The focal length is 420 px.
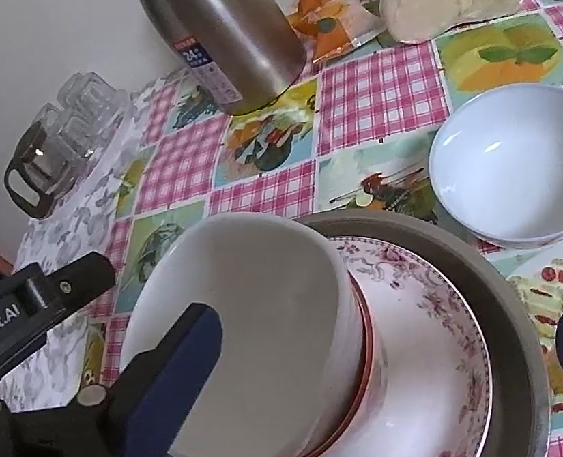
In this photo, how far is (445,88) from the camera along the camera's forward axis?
0.330m

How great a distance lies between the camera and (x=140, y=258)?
44.7 cm

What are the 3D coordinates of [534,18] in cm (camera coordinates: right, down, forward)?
(23.7, -20.4, 31.4)

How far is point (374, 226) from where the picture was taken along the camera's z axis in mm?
236

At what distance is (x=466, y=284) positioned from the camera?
7.57 inches

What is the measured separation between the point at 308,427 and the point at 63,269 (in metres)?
0.117

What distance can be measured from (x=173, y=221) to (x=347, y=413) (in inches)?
13.14

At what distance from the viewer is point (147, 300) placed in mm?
198

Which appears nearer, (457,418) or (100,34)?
(457,418)

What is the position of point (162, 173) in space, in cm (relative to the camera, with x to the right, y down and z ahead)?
(-14.7, -6.3, 49.8)

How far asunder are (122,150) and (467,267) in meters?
0.555

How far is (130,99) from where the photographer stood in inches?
27.01

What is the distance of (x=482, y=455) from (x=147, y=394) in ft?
0.476

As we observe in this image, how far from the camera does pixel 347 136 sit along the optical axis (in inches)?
14.27

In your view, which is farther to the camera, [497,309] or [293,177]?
[293,177]

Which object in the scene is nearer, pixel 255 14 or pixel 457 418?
pixel 457 418

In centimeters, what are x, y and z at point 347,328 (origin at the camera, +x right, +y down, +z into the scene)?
(2.2, 3.5, 14.3)

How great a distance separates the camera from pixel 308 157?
38.0cm

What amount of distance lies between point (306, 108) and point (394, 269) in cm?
24.3

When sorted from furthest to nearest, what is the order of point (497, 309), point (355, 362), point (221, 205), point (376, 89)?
point (221, 205) → point (376, 89) → point (497, 309) → point (355, 362)

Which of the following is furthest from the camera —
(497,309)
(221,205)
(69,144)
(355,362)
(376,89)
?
(69,144)

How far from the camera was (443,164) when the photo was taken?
242 mm

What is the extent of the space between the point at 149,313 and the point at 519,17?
407 mm
